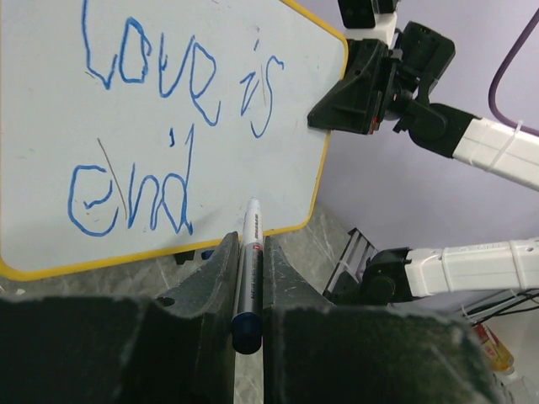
the whiteboard located at column 154, row 114 observed depth:
215 mm.
the blue writing located at column 131, row 23 grasp width:
18 mm.
length of the blue writing located at column 131, row 23:
34 mm.
the marker located at column 248, row 319 camera depth:
94 mm.
